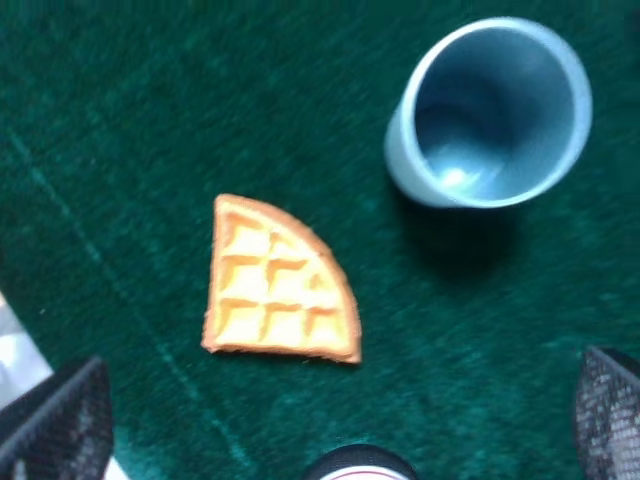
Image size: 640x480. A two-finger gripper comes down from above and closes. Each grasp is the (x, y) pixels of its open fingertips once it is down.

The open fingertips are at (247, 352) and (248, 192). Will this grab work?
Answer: Yes

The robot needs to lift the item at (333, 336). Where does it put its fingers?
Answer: [[264, 355], [278, 196]]

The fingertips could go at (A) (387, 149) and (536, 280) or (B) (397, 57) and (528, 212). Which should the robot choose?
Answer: B

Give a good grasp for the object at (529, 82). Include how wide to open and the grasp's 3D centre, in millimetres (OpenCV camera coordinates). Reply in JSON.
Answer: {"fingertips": [[434, 29], [522, 215]], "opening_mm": 90, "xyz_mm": [68, -51, 268]}

